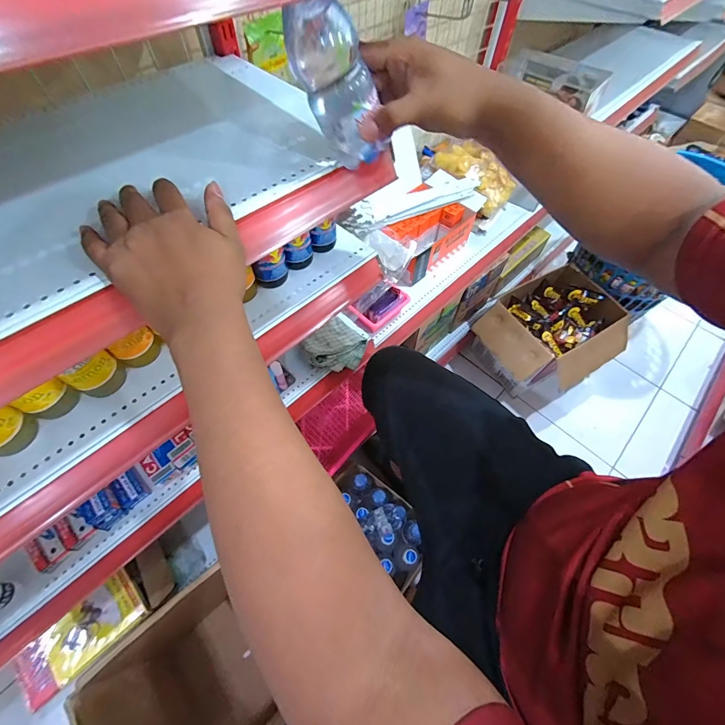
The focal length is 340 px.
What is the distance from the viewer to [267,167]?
0.373 m

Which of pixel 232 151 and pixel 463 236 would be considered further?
pixel 463 236

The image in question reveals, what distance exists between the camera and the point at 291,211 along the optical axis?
362mm

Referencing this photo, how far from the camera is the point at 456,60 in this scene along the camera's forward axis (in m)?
0.314

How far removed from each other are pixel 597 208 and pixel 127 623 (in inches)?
39.95

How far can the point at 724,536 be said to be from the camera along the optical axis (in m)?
0.223

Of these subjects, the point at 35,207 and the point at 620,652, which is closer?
the point at 620,652

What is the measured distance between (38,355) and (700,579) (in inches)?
19.63

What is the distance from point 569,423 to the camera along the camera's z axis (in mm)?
1162

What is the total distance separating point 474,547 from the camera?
46.3 centimetres

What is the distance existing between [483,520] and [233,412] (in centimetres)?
41.1

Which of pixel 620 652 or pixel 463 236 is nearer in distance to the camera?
pixel 620 652

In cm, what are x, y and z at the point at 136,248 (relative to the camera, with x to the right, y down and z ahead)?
(-17.7, -8.9, 26.7)

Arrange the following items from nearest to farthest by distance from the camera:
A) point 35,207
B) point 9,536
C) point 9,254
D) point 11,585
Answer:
point 9,254 → point 35,207 → point 9,536 → point 11,585

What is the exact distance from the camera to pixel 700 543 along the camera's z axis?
0.777 ft

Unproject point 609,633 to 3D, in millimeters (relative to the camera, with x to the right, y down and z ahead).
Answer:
(198, 216, 273)

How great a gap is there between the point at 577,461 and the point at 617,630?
30.7 centimetres

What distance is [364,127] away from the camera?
0.319m

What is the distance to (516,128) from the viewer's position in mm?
336

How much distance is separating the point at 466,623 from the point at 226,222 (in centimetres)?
53.1

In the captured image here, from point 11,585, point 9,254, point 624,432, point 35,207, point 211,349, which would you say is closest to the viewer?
point 211,349

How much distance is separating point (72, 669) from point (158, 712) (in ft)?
0.618

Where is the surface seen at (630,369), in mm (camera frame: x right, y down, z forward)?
(988, 26, 1261)
